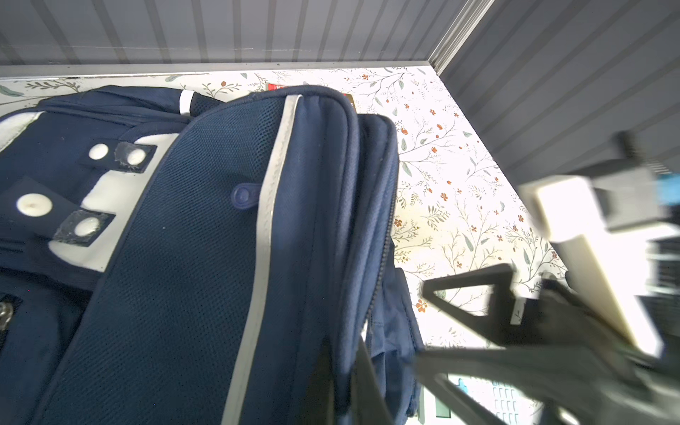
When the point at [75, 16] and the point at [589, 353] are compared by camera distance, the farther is the point at [75, 16].
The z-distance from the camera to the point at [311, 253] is 115 mm.
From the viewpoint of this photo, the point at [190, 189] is 150 mm away.
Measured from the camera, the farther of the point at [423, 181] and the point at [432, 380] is the point at [423, 181].
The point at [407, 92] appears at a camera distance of 552 mm.
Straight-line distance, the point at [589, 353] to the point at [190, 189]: 224 mm.
